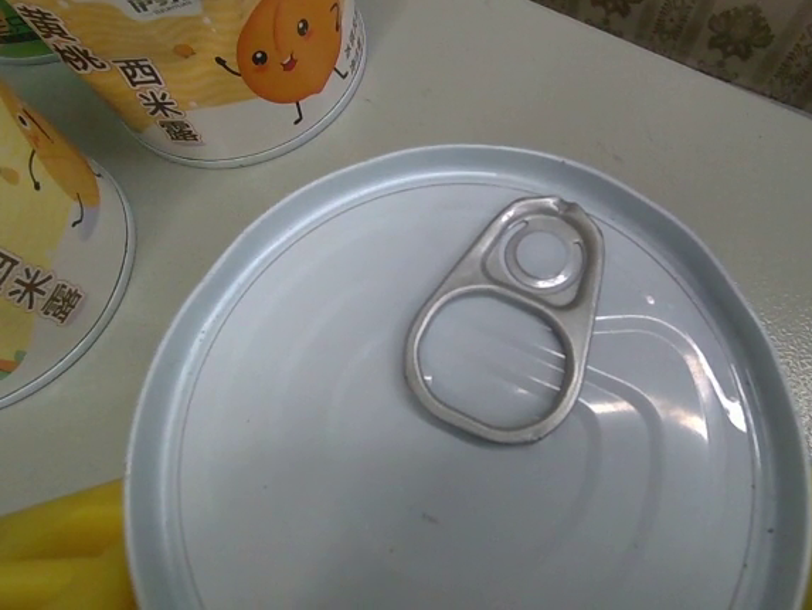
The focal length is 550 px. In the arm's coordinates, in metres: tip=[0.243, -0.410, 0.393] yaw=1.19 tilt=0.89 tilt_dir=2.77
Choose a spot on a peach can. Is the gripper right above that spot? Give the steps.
Peach can: pixel (468, 399)
Where the gripper would land: (468, 472)
Offset right in the picture ~ 0.001 m
Offset up in the picture ~ 0.006 m
Picture right, in the arm's axes = (cos(yaw), sin(yaw)) = (cos(1.19), sin(1.19)) = (0.372, 0.928)
Picture up, in the arm's axes = (-sin(yaw), cos(yaw)) = (-0.928, 0.372)
Move = offset right * picture right + offset up * picture up = 0.001 * (0.372, 0.928) + 0.006 * (-0.928, 0.372) = (-0.005, 0.003) m
New position = tip + move = (0.243, -0.410) + (-0.005, 0.003) = (0.238, -0.407) m
Length of the move = sqrt((-0.005)**2 + 0.003**2) = 0.006 m
Lined up (within 0.02 m)? 0.006 < 0.02, so yes
